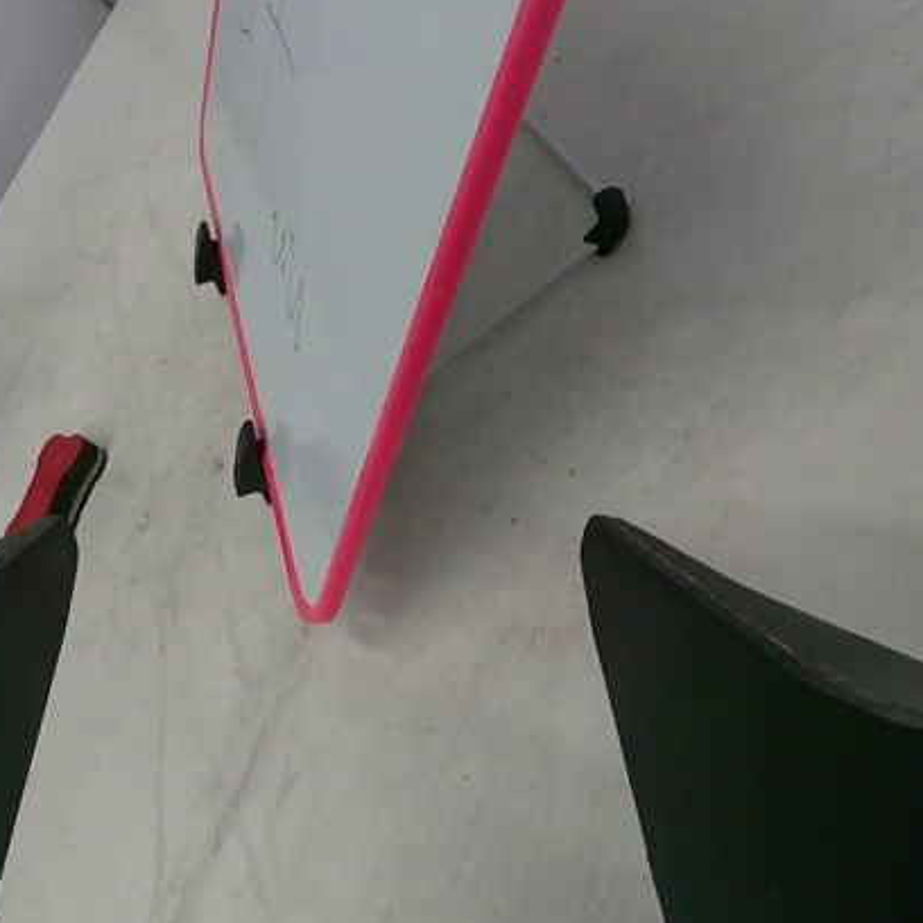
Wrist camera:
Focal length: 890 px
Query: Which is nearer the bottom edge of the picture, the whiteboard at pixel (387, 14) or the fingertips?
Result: the fingertips
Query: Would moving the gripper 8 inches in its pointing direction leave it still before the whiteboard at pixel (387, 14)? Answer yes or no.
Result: no
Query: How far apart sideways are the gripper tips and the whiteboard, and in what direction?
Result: 0.6 inches right
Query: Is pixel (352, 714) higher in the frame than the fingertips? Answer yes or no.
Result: no
